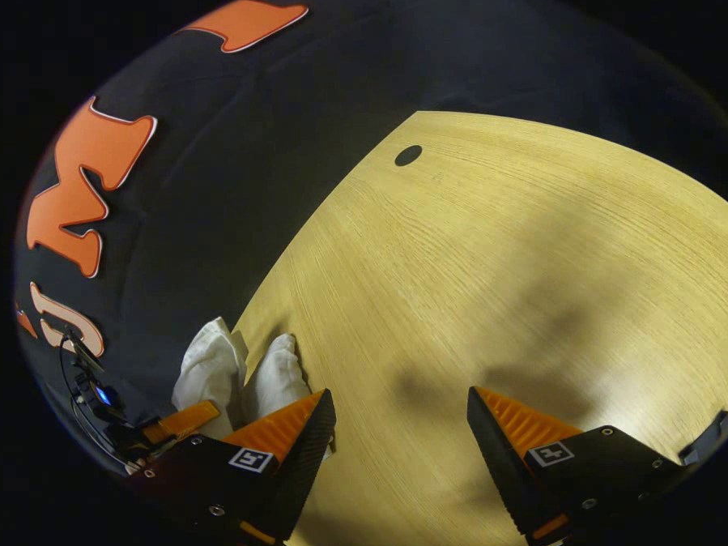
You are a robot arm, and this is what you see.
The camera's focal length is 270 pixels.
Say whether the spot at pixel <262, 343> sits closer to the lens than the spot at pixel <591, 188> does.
No

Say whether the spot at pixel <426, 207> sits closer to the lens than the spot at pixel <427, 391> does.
No

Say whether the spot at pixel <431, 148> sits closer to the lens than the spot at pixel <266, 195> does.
Yes

